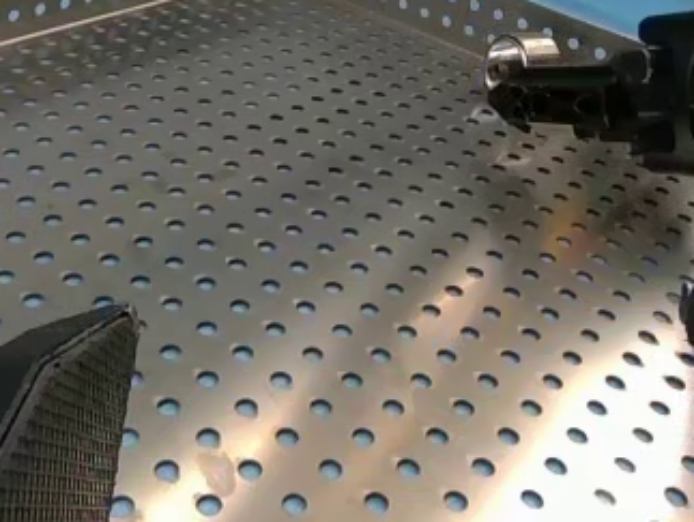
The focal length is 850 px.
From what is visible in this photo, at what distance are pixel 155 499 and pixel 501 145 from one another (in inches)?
9.08

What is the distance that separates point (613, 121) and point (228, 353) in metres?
0.18

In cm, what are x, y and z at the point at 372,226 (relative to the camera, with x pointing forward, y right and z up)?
(30.8, 0.9, 1.3)

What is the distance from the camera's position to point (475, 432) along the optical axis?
23.6cm

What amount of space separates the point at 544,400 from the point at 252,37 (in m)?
0.26

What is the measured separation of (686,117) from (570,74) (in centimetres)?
5.3

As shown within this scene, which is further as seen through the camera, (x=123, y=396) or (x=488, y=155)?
(x=488, y=155)

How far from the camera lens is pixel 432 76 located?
1.389 ft

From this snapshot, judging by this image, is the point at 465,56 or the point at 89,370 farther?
the point at 465,56

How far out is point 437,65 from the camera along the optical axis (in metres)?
0.43

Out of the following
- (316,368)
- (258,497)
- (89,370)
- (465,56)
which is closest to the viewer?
(89,370)

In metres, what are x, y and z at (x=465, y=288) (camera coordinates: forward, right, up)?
(0.286, 0.039, -0.009)

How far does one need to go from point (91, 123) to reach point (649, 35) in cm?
22.0

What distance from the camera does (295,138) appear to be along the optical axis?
1.152 ft

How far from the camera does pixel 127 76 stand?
0.37 m

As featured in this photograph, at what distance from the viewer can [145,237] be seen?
0.927 feet

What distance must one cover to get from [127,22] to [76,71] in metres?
0.06

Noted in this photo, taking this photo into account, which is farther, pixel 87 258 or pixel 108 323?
pixel 87 258

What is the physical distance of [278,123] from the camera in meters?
0.36

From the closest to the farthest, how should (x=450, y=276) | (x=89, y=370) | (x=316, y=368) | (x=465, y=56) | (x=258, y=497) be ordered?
(x=89, y=370) < (x=258, y=497) < (x=316, y=368) < (x=450, y=276) < (x=465, y=56)

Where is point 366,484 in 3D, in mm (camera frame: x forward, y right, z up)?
(216, 5, -56)

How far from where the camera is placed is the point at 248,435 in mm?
223

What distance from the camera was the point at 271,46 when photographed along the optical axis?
422mm
